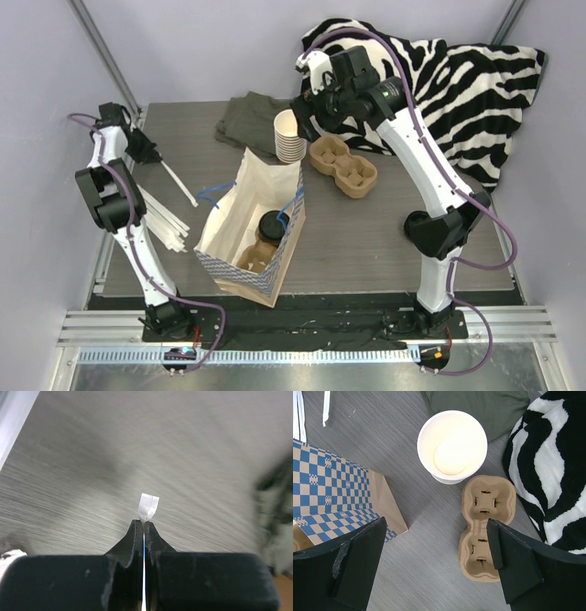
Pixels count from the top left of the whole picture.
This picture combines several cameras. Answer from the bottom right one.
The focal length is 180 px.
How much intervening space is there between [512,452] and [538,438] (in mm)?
74

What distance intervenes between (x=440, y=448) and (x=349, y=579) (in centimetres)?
17.9

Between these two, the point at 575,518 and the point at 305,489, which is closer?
the point at 305,489

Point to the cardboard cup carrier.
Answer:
(483, 528)

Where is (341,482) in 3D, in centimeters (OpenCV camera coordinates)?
(-14.0, -2.7, 25.3)

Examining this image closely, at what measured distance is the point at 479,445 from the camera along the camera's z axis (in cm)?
22.5

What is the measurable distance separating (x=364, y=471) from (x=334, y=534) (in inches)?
6.21

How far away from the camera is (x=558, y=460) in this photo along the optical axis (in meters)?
0.307

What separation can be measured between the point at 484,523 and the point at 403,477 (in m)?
0.227

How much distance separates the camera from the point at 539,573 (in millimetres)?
74

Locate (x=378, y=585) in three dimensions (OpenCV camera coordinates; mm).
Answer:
(-154, 213, 448)

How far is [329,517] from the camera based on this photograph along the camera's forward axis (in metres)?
0.219

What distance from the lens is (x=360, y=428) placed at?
0.447m

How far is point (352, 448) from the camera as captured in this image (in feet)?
1.467

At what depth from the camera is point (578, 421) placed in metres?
0.275

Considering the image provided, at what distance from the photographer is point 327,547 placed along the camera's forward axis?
8.2 cm

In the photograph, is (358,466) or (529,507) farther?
(529,507)

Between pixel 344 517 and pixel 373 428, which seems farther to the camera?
pixel 373 428
